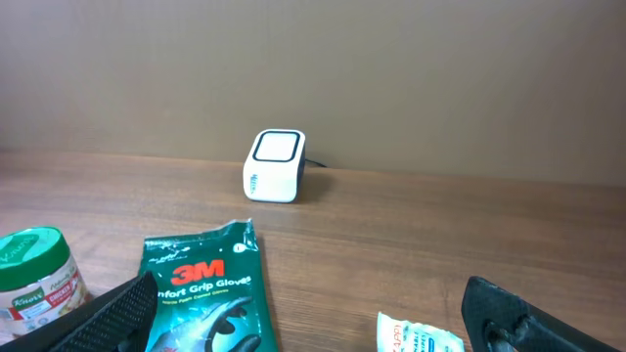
Someone ordered these by distance from the lens, farthest first: the scanner near (276, 165), then the teal packet near (207, 289). Is that correct or wrong? Answer in JSON.
Answer:
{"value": "correct"}
Turn the image upside down: which of the scanner near (276, 165) or the teal packet near (207, 289) would now appear lower? Answer in JSON.
Answer:
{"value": "the scanner"}
With view-space z negative in front of the camera, would the teal packet near (207, 289) or the scanner near (276, 165) have a z of smaller magnitude? Answer the teal packet near (207, 289) or the scanner near (276, 165). Answer in JSON.
Answer:
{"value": "the teal packet"}
Suppose a half-photo thumbnail must include the teal packet near (207, 289). Which half, left or right, should it show? Answer in JSON.
Answer:
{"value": "left"}
